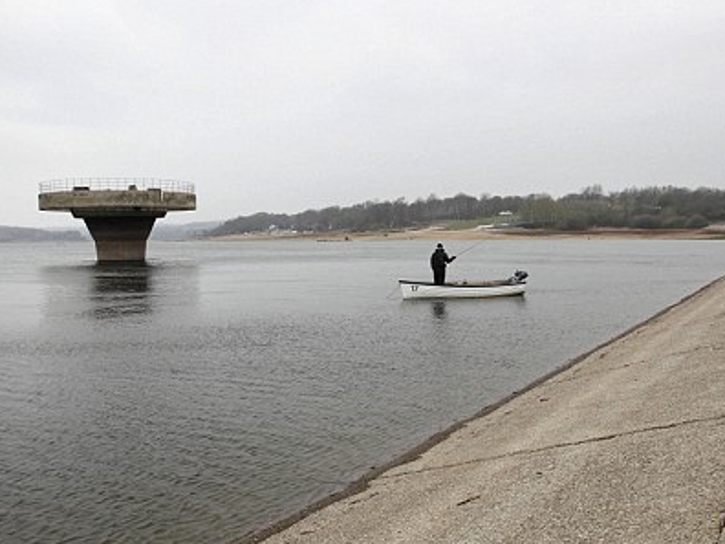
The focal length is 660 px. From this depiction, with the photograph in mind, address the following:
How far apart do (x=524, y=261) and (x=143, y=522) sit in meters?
73.2

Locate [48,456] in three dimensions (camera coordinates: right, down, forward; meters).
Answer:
(-5.34, 3.15, 11.19)

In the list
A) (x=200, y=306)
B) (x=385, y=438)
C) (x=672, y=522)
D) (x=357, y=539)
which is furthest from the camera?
(x=200, y=306)

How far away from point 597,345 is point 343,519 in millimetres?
15518

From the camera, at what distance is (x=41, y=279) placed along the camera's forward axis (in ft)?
184

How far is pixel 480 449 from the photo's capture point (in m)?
10.0

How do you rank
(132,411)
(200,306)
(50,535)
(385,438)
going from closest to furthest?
(50,535) → (385,438) → (132,411) → (200,306)

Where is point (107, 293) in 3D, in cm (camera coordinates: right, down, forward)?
(-1623, 141, 4188)

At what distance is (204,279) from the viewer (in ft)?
179

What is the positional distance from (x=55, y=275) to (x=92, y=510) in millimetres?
56391

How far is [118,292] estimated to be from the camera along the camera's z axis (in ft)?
142

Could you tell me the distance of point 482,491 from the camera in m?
7.77

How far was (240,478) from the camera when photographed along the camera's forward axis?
10.1m

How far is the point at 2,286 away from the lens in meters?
49.3

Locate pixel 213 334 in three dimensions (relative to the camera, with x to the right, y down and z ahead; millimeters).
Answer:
(-5646, 2361, 24979)

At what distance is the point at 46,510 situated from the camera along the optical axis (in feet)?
29.6

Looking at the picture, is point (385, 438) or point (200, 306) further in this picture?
point (200, 306)

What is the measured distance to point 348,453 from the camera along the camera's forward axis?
1120cm

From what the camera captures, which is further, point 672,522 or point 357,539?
point 357,539

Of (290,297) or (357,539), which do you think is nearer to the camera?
(357,539)

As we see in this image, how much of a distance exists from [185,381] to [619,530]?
42.4 feet

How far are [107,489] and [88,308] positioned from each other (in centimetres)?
2626

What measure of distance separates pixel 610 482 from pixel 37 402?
12788 mm
